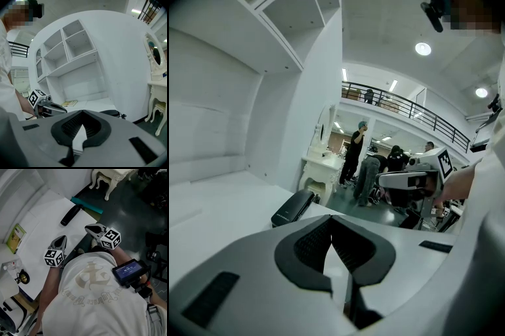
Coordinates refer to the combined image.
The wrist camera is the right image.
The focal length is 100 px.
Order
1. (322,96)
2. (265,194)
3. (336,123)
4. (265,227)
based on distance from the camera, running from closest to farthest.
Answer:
(265,227), (265,194), (322,96), (336,123)

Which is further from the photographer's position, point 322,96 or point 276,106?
point 322,96

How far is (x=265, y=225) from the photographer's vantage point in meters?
0.200

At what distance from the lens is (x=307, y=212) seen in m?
0.316

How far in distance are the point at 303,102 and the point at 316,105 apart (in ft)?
0.862

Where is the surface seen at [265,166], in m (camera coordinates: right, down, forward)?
(-0.313, -0.008, 0.375)

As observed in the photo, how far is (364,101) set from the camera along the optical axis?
3.253 metres

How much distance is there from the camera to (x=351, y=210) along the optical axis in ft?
5.454

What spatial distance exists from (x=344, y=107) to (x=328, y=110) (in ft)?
7.243

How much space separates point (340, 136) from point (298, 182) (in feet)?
13.578

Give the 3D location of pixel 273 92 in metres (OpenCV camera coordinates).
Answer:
(-0.266, -0.326, 0.310)

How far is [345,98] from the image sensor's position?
2.838m

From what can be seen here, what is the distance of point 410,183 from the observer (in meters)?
0.170

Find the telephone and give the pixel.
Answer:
(294, 207)

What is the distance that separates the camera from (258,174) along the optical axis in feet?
1.266

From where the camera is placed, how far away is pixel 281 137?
0.345 m

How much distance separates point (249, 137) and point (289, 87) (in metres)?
0.294

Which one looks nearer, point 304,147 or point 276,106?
point 276,106
